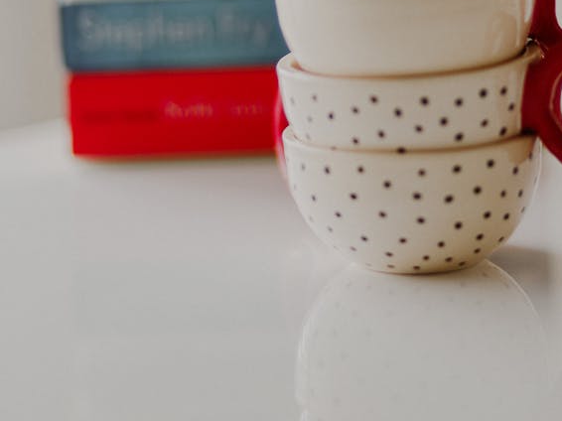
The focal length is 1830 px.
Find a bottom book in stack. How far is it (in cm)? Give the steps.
Pixel: (172, 112)
Edge pixels: (70, 114), (272, 108)
Size in pixels = √((272 − 70)² + (114 − 108)²) = 202 px
Physical size ≈ 8.8 cm
Distance from the camera = focal length × physical size / size in pixels = 1830 × 8.8 / 202 = 79.7 cm
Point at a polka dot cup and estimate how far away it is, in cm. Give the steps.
Pixel: (406, 105)
Edge pixels: (286, 110), (520, 101)
Size in pixels = √((520 − 286)² + (110 − 101)²) = 234 px
Physical size ≈ 7.6 cm
Distance from the camera = focal length × physical size / size in pixels = 1830 × 7.6 / 234 = 59.4 cm
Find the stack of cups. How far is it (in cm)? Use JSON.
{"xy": [466, 86], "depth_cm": 58.9}
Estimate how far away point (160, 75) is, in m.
0.79
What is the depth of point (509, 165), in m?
0.60
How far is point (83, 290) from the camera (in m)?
0.63
